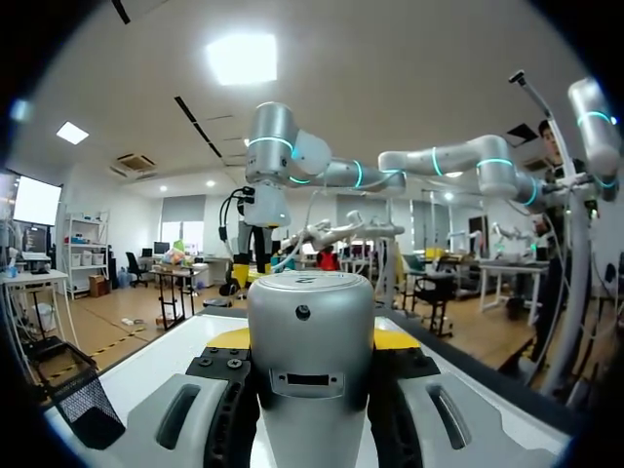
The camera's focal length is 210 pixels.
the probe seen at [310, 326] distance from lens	6.5 centimeters
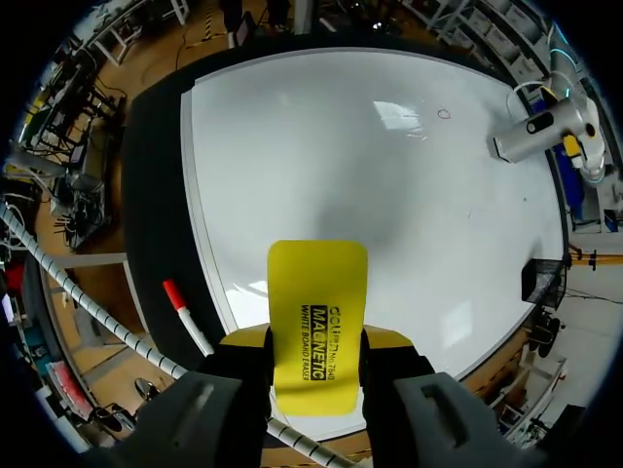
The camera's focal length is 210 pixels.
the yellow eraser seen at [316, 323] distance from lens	9.0 centimeters
